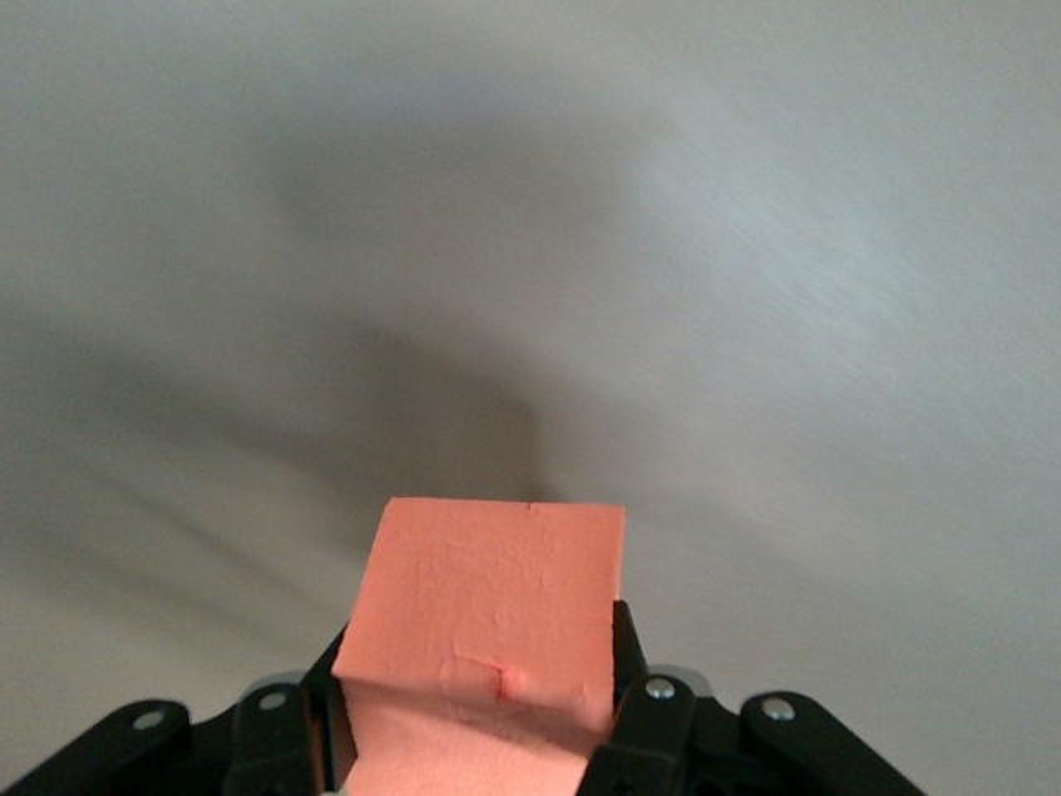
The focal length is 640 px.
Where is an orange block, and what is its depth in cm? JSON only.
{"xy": [473, 664], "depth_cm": 13.2}
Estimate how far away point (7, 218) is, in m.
0.22
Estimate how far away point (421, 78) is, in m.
0.19
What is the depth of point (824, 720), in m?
0.10
